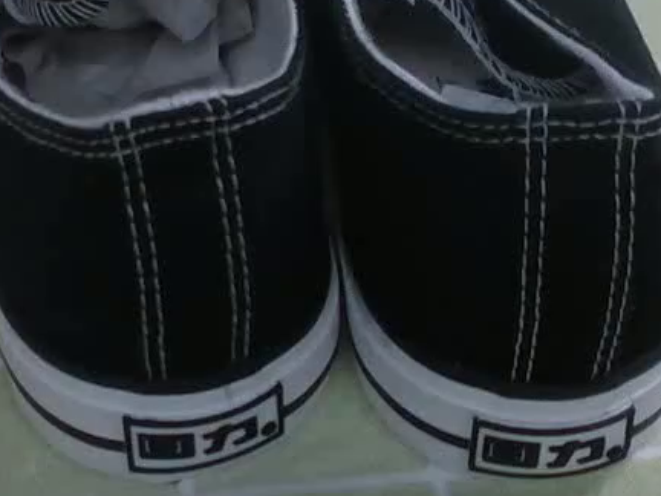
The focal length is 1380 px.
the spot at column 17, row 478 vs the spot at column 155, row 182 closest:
The spot at column 155, row 182
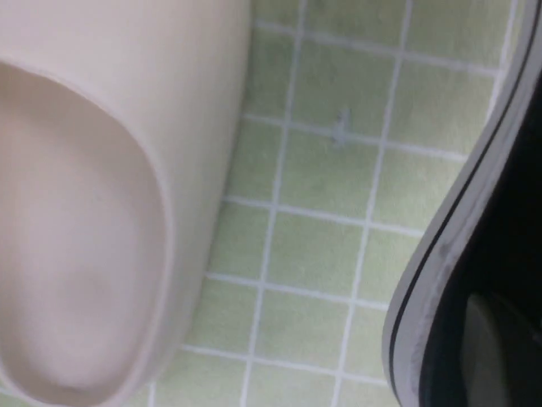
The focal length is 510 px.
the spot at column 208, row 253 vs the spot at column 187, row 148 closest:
The spot at column 187, row 148
